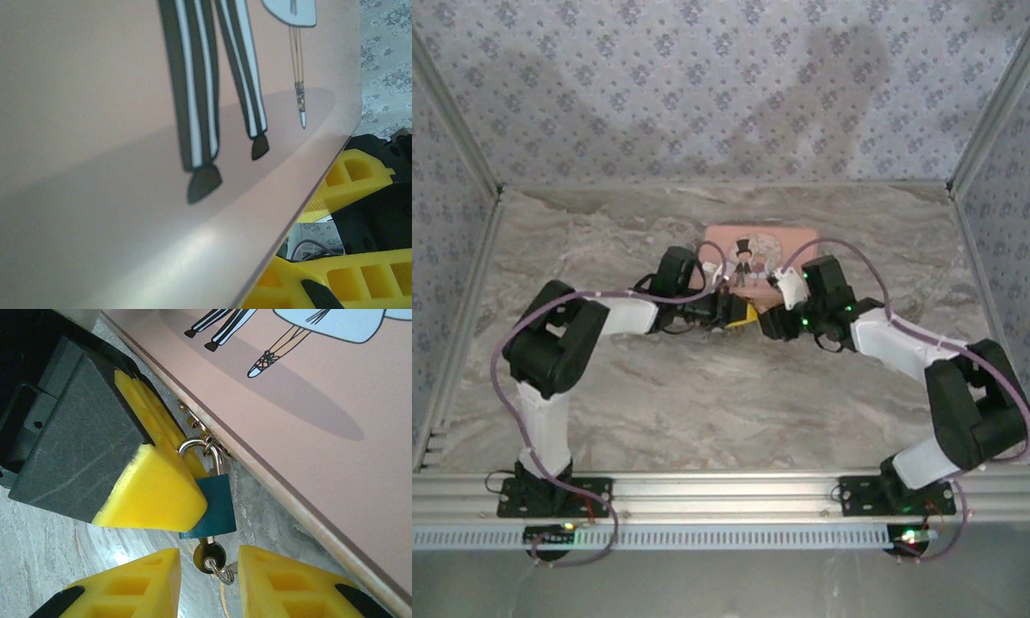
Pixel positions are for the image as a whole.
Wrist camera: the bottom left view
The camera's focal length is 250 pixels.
the key seen at (209, 556) approach depth from fingertips = 0.01 m
closest to claw, the padlock seen at (216, 502) or the pink tin seen at (309, 419) = the padlock
